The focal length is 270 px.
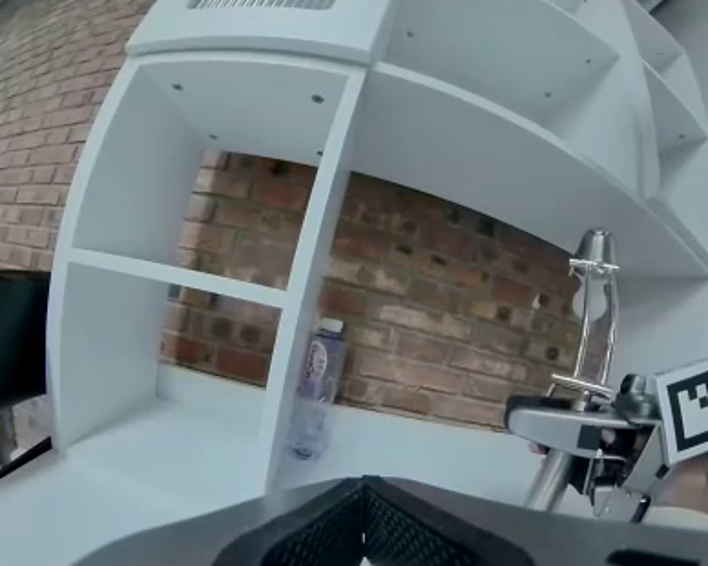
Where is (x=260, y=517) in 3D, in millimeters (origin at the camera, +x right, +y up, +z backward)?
(-29, -69, -61)

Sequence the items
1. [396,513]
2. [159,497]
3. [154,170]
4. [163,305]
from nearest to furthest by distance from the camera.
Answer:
[396,513] → [159,497] → [154,170] → [163,305]

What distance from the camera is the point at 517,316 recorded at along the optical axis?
1.879 feet

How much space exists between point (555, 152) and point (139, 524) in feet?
2.00

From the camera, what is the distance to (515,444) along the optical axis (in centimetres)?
48.0

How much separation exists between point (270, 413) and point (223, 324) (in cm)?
35.5

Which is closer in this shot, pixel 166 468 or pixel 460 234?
pixel 166 468

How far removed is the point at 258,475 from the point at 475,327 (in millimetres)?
506

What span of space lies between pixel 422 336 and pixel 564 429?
389 millimetres

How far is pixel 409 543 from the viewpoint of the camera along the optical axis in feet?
0.20

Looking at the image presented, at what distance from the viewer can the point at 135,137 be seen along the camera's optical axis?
285mm

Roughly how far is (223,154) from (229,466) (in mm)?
589

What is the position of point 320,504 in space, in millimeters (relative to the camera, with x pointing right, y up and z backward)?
(-11, -71, -71)

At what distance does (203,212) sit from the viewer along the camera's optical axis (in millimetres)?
538

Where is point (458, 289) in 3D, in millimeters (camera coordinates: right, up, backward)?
(221, -9, -566)

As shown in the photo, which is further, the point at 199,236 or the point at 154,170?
the point at 199,236

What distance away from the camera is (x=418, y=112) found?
308mm

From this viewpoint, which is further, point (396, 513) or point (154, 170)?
point (154, 170)

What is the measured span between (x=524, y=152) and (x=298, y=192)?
403 mm

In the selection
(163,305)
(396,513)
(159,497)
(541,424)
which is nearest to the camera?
(396,513)

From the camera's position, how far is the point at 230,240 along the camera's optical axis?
0.54m

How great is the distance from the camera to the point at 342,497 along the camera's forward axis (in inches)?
3.04

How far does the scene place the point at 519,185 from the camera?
38.2cm
